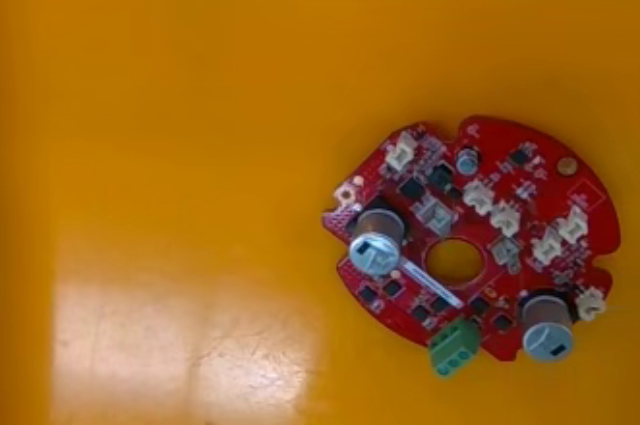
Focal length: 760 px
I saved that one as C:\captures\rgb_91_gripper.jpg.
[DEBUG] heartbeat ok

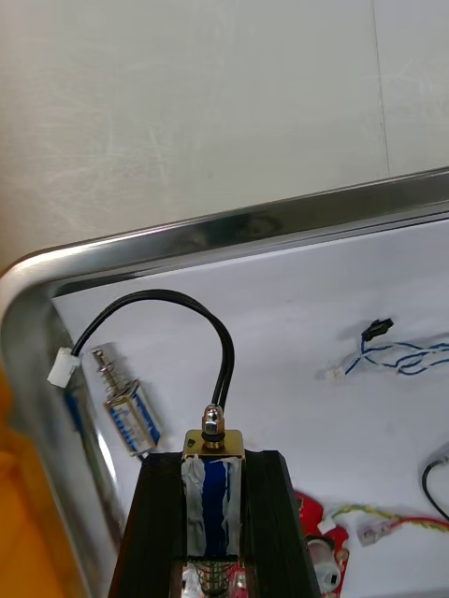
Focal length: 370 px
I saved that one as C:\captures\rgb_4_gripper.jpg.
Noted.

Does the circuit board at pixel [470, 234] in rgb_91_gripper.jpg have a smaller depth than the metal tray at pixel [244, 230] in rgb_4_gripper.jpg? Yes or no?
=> No.
